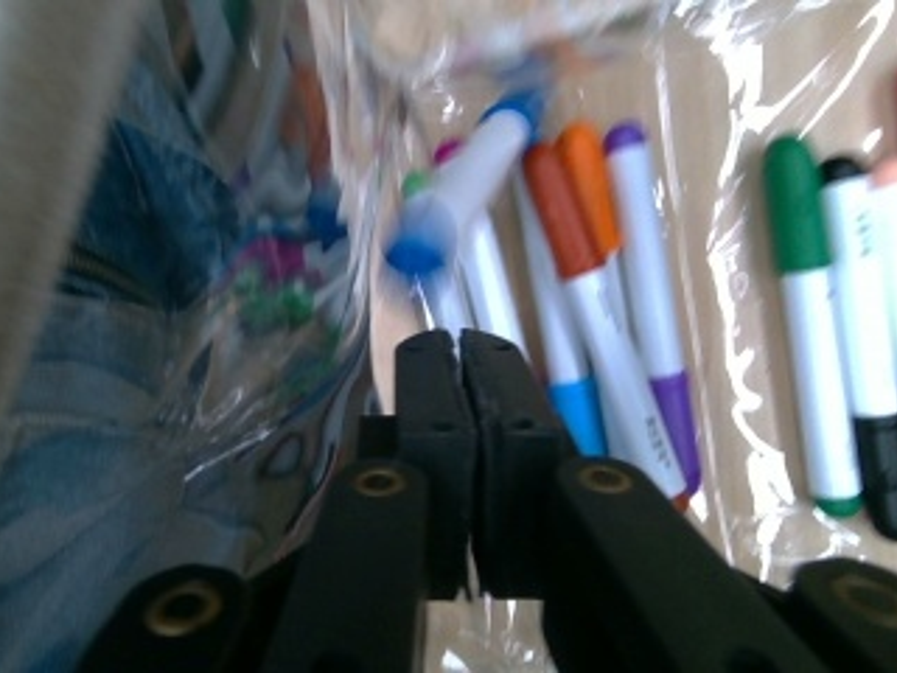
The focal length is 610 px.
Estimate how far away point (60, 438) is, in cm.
19.6
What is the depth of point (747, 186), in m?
0.217
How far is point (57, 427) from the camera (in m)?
0.195
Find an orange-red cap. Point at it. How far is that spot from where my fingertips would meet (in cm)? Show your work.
Where the fingertips would meet: pixel (447, 372), depth ≈ 11.2 cm
Orange-red cap: pixel (564, 222), depth ≈ 21.4 cm
Ahead = object depth − fingertip depth = 21.4 − 11.2 = 10.2 cm
Right of the fingertips ≈ 4.9 cm
Down from the fingertips ≈ -4.6 cm
Straight-line distance = √(ahead² + right² + down²) = √(10.2² + 4.9² + (-4.6)²) = 12.2 cm
